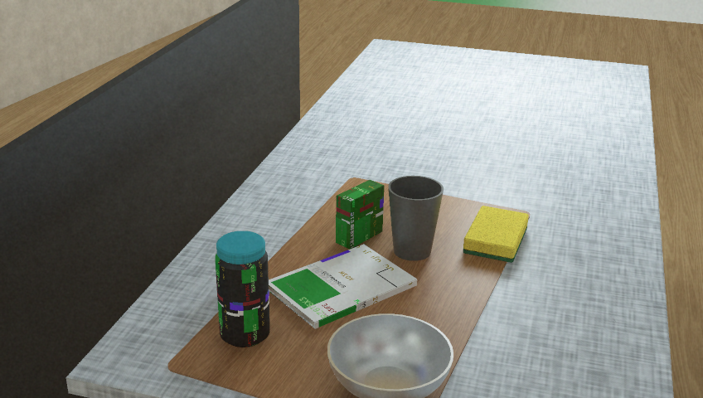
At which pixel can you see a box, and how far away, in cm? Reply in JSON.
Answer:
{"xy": [359, 214], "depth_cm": 126.0}

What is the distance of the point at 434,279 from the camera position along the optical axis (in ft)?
3.94

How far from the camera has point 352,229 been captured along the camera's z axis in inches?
49.58

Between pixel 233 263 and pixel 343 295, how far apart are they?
0.655 feet

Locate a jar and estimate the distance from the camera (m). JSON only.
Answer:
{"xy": [242, 288], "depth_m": 1.011}

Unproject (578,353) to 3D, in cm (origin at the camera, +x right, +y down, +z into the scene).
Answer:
(27.9, 19.0, 106.2)

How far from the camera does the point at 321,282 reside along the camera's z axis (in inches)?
46.13

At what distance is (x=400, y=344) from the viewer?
103.8 cm

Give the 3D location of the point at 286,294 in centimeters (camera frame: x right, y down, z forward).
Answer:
(-8.6, 12.7, 114.3)

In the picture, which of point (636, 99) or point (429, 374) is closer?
point (429, 374)

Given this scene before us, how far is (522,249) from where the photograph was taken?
50.59 inches

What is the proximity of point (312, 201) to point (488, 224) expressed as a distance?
11.65 inches

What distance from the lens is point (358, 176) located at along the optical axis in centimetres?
150.1

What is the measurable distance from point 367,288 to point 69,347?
548mm

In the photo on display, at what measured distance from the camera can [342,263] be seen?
1217mm

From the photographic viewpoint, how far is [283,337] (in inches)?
42.34

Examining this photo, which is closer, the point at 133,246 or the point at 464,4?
the point at 133,246

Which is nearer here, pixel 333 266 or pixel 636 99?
pixel 333 266

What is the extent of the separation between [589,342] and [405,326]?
0.785 ft
